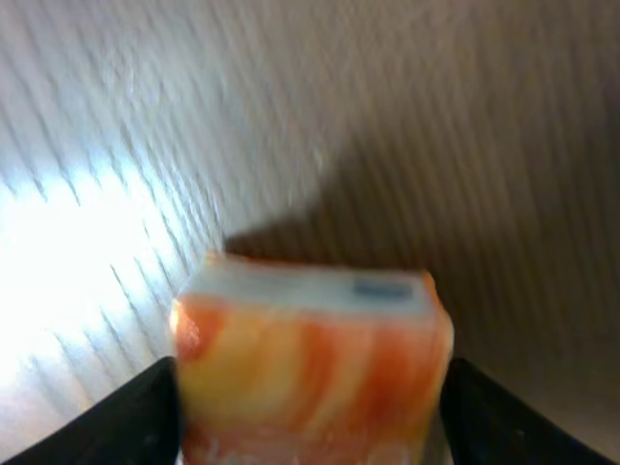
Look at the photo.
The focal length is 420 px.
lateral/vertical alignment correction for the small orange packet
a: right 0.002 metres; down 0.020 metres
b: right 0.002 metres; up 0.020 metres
b: right 0.002 metres; up 0.020 metres
